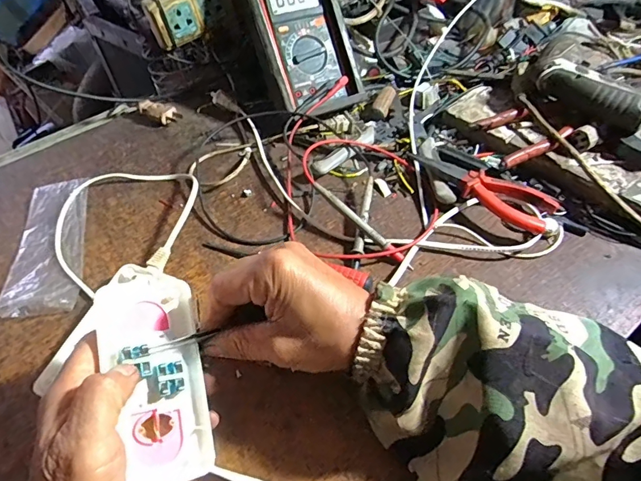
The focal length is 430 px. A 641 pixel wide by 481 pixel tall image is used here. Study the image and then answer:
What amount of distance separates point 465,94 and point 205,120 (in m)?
0.339

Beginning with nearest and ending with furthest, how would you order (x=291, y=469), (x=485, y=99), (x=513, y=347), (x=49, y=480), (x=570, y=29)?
(x=49, y=480), (x=513, y=347), (x=291, y=469), (x=485, y=99), (x=570, y=29)

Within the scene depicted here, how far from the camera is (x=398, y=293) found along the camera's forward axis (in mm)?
289

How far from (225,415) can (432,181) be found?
0.306 metres

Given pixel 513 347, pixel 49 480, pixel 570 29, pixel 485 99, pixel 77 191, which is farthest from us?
pixel 570 29

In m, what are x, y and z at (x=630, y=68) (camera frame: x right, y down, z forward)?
(0.405, -0.224, 0.564)

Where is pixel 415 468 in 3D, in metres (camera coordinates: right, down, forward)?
(0.061, 0.148, 0.280)

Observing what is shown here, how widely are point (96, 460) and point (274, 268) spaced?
0.432 ft

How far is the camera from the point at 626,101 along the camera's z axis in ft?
1.409

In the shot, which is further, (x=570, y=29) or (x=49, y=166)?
(x=570, y=29)

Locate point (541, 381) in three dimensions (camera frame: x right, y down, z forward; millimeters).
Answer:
(130, 83, 255)

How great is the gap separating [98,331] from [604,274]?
1.385ft

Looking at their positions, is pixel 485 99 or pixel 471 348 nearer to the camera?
pixel 471 348

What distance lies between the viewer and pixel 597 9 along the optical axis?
0.658m

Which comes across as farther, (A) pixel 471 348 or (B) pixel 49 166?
(B) pixel 49 166

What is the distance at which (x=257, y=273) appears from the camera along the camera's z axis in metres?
0.260

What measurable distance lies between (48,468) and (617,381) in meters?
0.316

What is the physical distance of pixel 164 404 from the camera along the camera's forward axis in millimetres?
277

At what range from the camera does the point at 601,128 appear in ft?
1.531

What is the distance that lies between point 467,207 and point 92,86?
1544 millimetres

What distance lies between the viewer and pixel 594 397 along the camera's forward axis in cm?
25.3

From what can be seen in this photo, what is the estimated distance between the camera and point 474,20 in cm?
66.8

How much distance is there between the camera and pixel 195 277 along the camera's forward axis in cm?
40.7
